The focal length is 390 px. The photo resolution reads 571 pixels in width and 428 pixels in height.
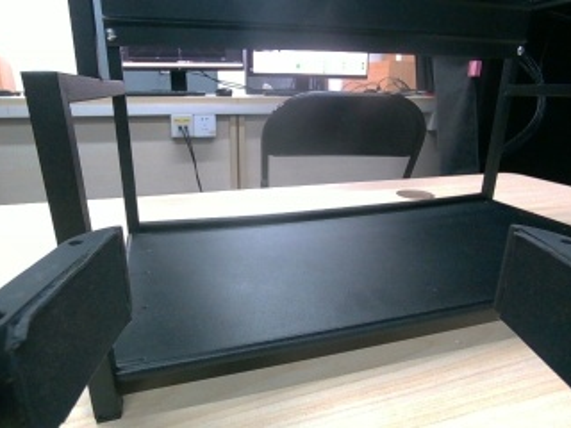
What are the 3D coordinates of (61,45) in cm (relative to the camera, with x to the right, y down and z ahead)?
(-164.3, -123.7, 278.6)

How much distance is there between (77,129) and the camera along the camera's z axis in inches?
54.45

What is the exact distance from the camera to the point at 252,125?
1577 mm

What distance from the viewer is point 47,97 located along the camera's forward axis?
130mm

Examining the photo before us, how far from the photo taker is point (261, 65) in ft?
5.879

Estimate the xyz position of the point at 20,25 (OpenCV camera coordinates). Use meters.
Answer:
(-1.912, -1.358, 2.729)

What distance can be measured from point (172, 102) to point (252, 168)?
412 mm

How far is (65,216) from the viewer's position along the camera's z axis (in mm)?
144

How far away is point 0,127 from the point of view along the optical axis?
1.298 meters

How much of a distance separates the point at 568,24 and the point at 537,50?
116 mm

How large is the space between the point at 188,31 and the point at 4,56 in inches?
130.70

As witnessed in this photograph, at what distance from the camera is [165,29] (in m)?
0.316

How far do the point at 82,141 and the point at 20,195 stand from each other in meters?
0.299

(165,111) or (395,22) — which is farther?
(165,111)

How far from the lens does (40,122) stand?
0.430 ft

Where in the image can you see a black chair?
(343,134)
